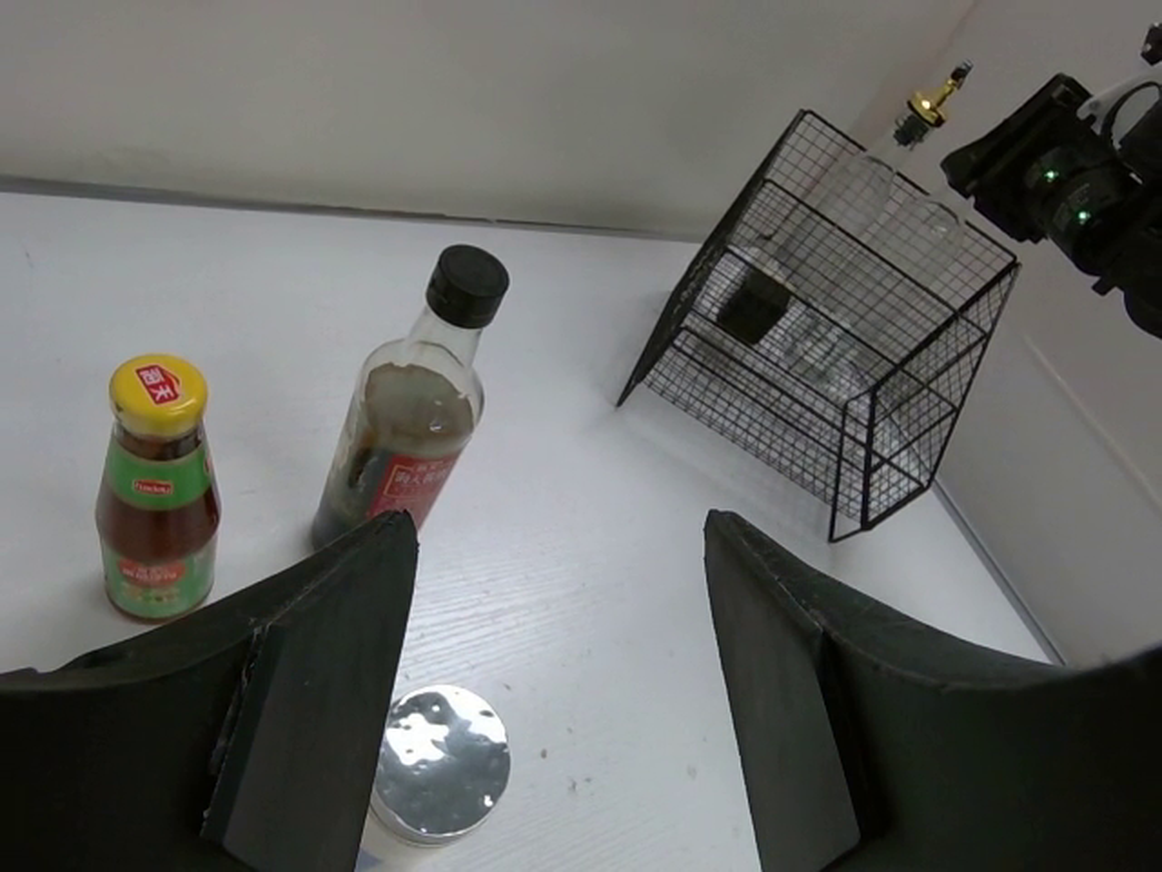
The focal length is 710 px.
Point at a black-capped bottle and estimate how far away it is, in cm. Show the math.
Position in the image: (409, 426)
Edges: (357, 385), (478, 423)
Size in pixels = sqrt((478 - 357)^2 + (423 - 385)^2) = 127 px
Actual size: about 6.1 cm
Depth = focal length * actual size / size in pixels = 710 * 6.1 / 127 = 34.1 cm
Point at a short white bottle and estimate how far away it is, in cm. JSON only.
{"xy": [440, 763], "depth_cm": 27.2}
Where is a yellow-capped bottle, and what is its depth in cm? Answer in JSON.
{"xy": [153, 491], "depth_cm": 29.7}
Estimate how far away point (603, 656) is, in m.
0.50
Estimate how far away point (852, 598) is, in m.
0.09
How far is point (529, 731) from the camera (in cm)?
44.8
